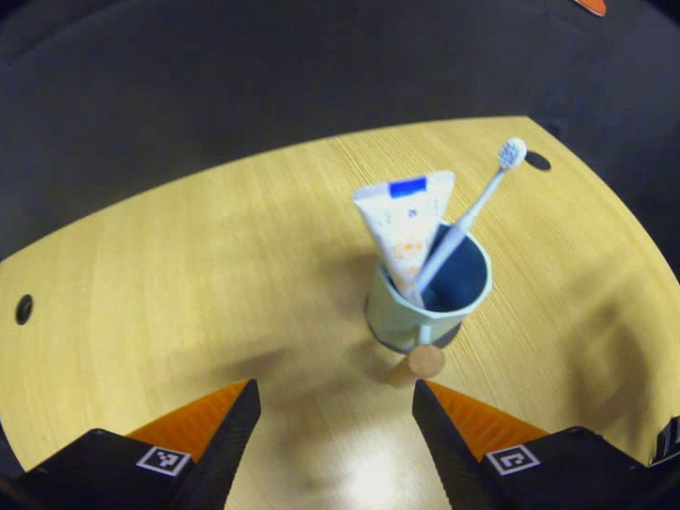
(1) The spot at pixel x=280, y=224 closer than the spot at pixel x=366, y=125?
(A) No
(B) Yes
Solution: (B)
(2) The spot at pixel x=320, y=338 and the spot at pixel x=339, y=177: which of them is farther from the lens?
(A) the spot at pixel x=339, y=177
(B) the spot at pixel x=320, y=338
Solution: (A)
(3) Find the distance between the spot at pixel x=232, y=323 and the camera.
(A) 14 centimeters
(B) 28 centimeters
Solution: (B)
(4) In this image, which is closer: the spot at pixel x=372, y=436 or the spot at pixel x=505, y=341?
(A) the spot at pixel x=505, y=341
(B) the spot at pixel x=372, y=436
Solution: (B)
